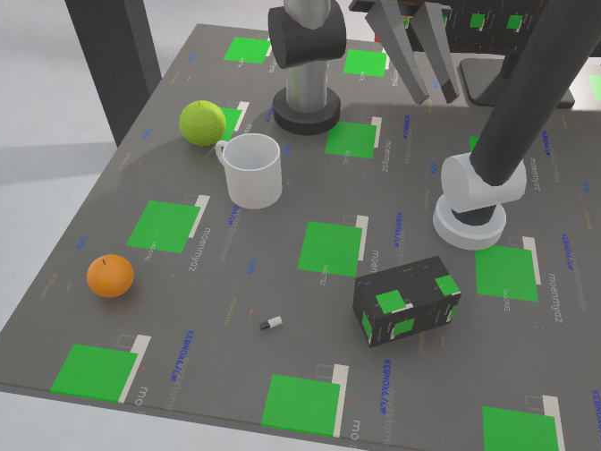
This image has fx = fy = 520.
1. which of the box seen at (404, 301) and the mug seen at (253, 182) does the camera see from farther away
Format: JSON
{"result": "mug"}
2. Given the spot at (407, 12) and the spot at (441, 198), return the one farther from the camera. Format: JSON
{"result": "spot at (441, 198)"}
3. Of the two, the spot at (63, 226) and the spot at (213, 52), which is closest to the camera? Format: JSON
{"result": "spot at (213, 52)"}
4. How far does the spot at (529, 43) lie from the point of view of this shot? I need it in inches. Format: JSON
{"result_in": 21.8}
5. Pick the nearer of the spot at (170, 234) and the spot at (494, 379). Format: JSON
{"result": "spot at (494, 379)"}
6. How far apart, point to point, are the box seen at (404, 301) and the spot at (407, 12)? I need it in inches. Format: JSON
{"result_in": 13.6}
